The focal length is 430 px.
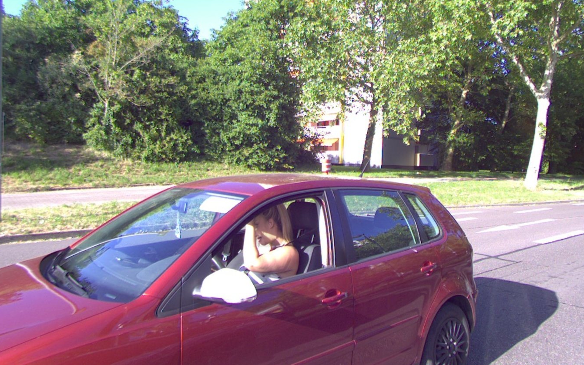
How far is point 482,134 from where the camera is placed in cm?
3893

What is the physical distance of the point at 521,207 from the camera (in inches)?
648

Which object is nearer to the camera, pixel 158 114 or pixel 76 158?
pixel 76 158

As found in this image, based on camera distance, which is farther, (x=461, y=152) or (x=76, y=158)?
(x=461, y=152)

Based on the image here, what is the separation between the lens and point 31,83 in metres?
19.8

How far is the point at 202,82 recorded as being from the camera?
22.5 meters

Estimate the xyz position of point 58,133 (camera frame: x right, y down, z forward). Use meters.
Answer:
(-10.35, -2.10, 18.96)

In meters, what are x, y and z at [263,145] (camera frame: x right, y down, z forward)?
(-1.52, -1.87, 22.57)

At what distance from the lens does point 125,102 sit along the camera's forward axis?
1974cm

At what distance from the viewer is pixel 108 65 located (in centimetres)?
1918

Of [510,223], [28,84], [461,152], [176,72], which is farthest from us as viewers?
[461,152]

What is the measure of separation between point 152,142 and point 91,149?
262cm

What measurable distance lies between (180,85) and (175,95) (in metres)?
1.09

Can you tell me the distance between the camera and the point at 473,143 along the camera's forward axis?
3844cm

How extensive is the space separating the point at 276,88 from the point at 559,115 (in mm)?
32934

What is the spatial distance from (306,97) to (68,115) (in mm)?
10969

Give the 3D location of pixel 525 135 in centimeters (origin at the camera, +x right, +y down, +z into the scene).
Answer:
(2337, -459, 4342)

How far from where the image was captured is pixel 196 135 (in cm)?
2237

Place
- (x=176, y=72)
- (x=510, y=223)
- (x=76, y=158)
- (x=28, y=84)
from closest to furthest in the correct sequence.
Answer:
(x=510, y=223) → (x=76, y=158) → (x=28, y=84) → (x=176, y=72)

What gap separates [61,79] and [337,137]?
33.1m

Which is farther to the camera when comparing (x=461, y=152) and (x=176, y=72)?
(x=461, y=152)

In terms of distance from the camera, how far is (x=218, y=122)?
22245 mm

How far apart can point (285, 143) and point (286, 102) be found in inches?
86.9
